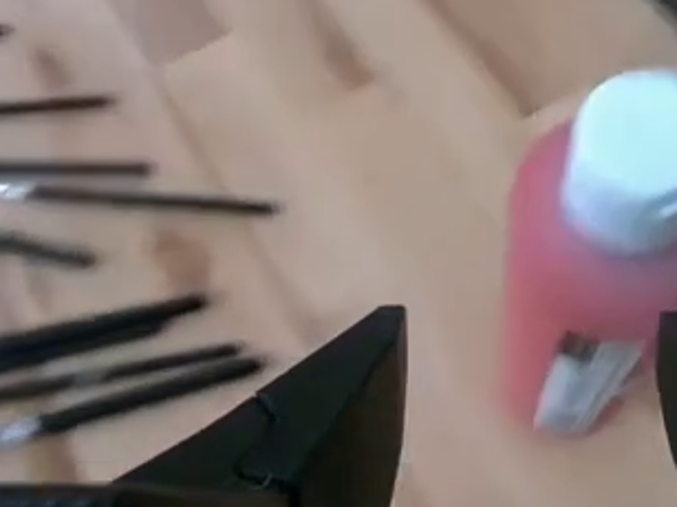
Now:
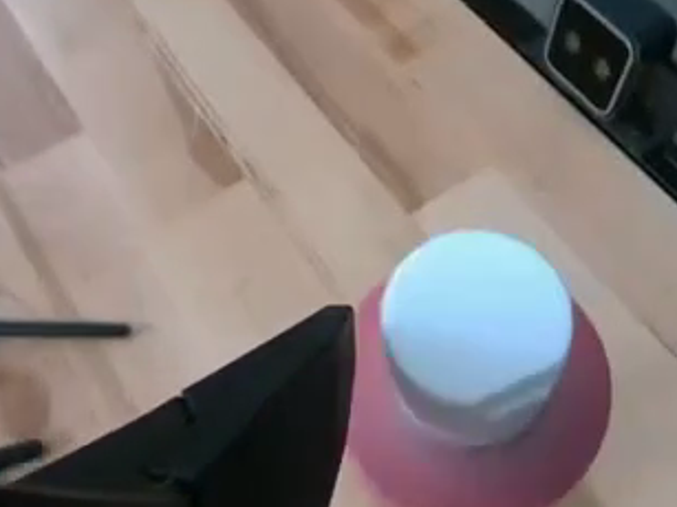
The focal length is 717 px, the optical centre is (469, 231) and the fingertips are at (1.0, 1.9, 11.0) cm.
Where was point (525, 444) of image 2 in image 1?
[673, 258]
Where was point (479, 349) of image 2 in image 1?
[652, 161]
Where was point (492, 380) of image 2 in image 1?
[662, 183]
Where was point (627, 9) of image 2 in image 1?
out of view
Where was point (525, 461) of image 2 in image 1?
[669, 274]
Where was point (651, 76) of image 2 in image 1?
out of view
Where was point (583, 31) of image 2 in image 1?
out of view
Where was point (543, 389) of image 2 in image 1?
out of view
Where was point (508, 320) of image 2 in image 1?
[675, 142]
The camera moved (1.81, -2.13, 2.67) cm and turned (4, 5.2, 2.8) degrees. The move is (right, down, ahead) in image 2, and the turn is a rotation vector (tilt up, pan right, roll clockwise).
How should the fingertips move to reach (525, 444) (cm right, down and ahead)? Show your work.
Match in image 1: (673, 258)
Lens distortion: small
With the camera's turn undone = (673, 258) rotated by (-4, -5.2, -2.8) degrees = (607, 299)
Parallax in y = 299 - 444 = -145 px
Pixels from centre = 299 - 231 = 68 px
Depth = (focal length × move down - pixels from centre × move ahead) / parallax = (717 × (-2.13) - 68 × 2.67) / (-145) = (-1527.21 - 181.56) / (-145) = -1708.77 / (-145) = 11.8 cm
Right of the camera = (x - centre x) × depth / focal length = (525 - 469) × 11.8 / 717 = 0.9 cm
Down from the camera = (y - centre y) × depth / focal length = (444 - 231) × 11.8 / 717 = 3.5 cm
From the fingertips = (right, down, depth) - fingertips = (0.9, 3.5, 11.8) - (1.0, 1.9, 11.0) = (-0.1, 1.6, 0.8) cm
Between the fingers? maybe
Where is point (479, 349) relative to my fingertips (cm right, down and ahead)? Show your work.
Match in image 1: (652, 161)
Lens distortion: small
With the camera's turn undone = (652, 161) rotated by (-4, -5.2, -2.8) degrees = (581, 205)
Parallax in y = 205 - 349 = -144 px
Pixels from centre = 205 - 231 = -26 px
Depth = (focal length × move down - pixels from centre × move ahead) / parallax = (717 × (-2.13) - (-26) × 2.67) / (-144) = (-1527.21 - (-69.42)) / (-144) = -1457.79 / (-144) = 10.1 cm
Right of the camera = (x - centre x) × depth / focal length = (479 - 469) × 10.1 / 717 = 0.1 cm
Down from the camera = (y - centre y) × depth / focal length = (349 - 231) × 10.1 / 717 = 1.7 cm
From the fingertips = (right, down, depth) - fingertips = (0.1, 1.7, 10.1) - (1.0, 1.9, 11.0) = (-0.9, -0.2, -0.9) cm
Between the fingers? yes
